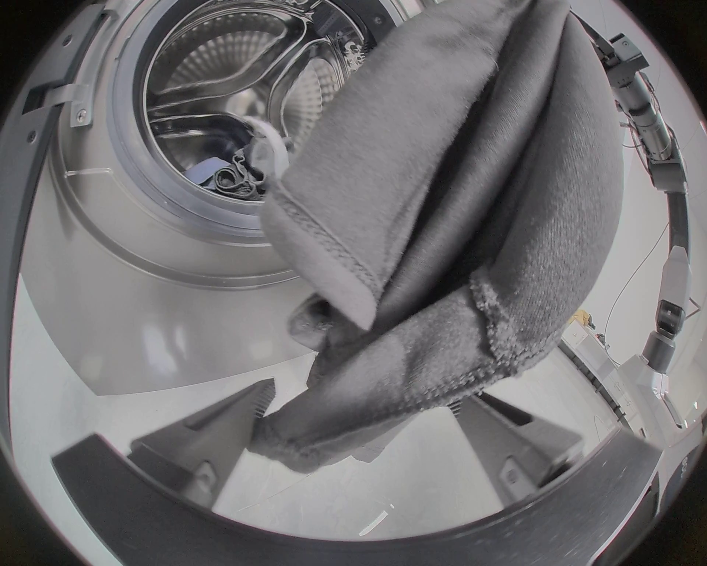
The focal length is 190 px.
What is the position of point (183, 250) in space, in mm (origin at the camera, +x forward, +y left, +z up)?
(151, 170, 32)

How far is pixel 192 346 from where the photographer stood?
0.698 feet

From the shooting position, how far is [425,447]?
1.109ft

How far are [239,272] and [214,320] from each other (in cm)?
7.5

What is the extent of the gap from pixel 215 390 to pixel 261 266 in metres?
0.267

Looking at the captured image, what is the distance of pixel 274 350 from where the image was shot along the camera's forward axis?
1.109 feet

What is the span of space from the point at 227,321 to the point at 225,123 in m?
0.386

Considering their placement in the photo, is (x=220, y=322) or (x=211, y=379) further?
(x=211, y=379)

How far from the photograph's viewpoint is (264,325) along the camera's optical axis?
0.278m

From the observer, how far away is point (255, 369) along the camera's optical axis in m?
0.338

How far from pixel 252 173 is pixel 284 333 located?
0.877 ft

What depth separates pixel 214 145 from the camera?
291 mm

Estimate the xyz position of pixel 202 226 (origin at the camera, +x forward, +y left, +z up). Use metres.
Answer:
(0.151, 0.145, 0.053)

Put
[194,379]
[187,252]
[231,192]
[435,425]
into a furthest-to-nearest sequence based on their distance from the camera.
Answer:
[435,425] → [194,379] → [231,192] → [187,252]

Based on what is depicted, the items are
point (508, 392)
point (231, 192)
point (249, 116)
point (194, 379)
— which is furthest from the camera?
point (508, 392)

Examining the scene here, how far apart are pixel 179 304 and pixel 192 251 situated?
6.6 centimetres

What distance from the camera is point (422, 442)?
1.141 ft

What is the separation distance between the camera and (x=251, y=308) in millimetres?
243

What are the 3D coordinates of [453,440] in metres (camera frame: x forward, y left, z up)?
(0.367, -0.257, -0.410)

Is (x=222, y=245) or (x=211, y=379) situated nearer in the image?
(x=222, y=245)

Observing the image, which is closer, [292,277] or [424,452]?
[292,277]

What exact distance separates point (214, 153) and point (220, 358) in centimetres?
40.6

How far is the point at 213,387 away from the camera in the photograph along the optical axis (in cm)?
27.9
